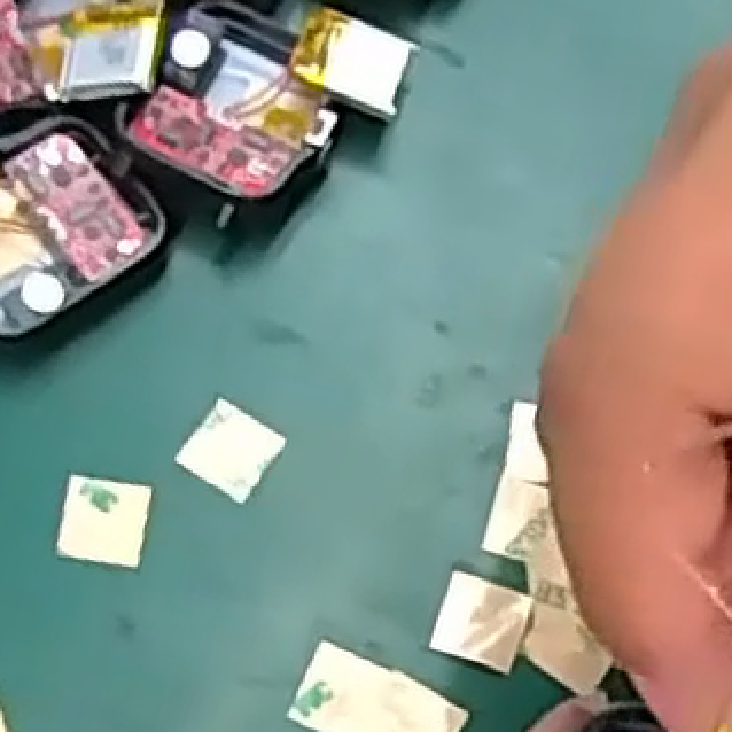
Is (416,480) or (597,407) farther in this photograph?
(416,480)

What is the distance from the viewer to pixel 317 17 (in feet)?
1.024

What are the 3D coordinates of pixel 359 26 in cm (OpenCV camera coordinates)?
(-0.2, -6.7, 31.4)

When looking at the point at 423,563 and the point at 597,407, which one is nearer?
the point at 597,407

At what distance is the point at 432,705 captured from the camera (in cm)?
27.6

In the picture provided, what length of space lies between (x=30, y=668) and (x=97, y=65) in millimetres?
115

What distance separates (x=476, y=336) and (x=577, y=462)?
125 millimetres

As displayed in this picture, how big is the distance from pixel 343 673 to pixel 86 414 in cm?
6.8

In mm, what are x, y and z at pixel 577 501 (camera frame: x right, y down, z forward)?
(24, 16, 180)

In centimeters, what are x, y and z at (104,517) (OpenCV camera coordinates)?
(-4.8, 2.8, 28.5)

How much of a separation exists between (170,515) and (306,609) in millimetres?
31

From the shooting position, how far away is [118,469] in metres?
0.289

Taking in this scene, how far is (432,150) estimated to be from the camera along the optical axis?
1.037 feet

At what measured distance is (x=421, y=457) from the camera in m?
0.294

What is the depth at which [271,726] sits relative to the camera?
0.896ft

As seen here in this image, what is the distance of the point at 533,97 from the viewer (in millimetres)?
329

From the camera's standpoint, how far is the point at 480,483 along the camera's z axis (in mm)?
292

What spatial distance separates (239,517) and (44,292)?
56 mm

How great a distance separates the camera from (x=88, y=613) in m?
0.278

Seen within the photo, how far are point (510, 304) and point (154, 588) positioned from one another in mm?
88
